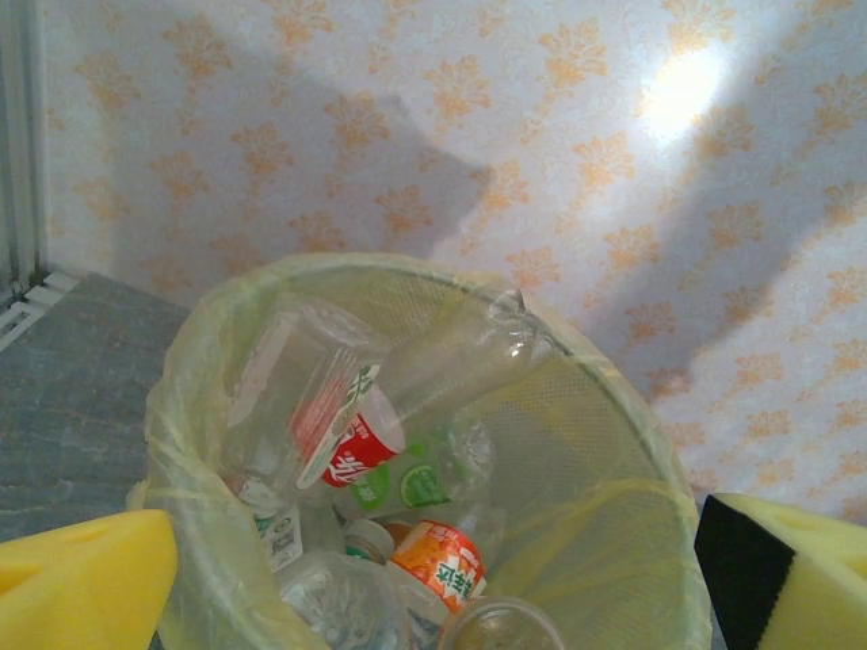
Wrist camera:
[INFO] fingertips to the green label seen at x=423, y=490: 0.286 m
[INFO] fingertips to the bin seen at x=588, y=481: 0.269 m
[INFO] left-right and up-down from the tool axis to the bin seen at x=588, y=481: right by 0.098 m and down by 0.162 m
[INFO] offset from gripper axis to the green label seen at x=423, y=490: left by 0.007 m and down by 0.191 m
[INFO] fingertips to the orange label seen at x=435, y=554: 0.271 m
